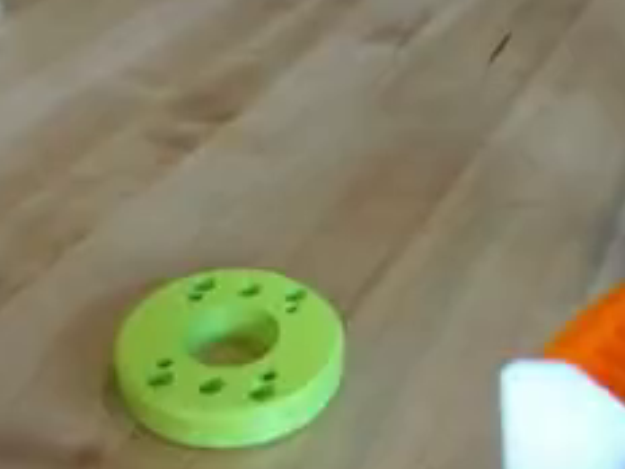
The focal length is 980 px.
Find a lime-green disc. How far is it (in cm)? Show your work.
Pixel: (233, 338)
Edges: (114, 358), (340, 358)
Span in pixels = 340 - 114 = 226 px
True span: about 8.7 cm
Depth = focal length * true span / span in pixels = 980 * 8.7 / 226 = 37.7 cm
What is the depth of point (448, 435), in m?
0.39
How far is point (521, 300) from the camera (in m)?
0.46
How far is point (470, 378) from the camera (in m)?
0.41
